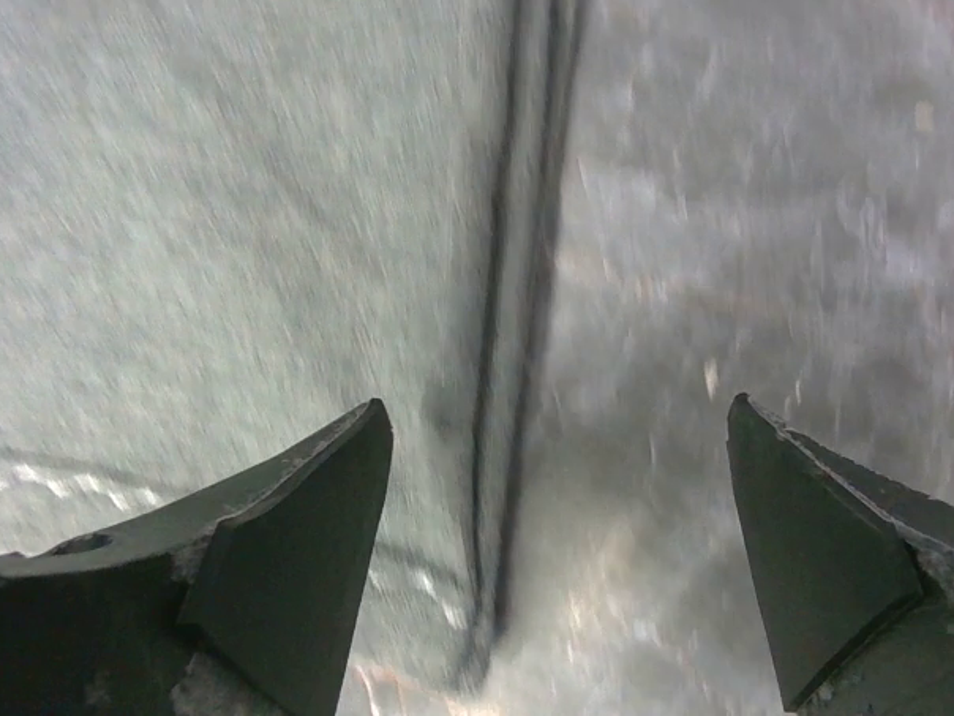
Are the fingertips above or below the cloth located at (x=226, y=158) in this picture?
Below
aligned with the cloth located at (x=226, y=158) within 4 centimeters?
No
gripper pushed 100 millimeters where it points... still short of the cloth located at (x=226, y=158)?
No
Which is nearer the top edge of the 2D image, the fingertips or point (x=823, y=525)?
The fingertips
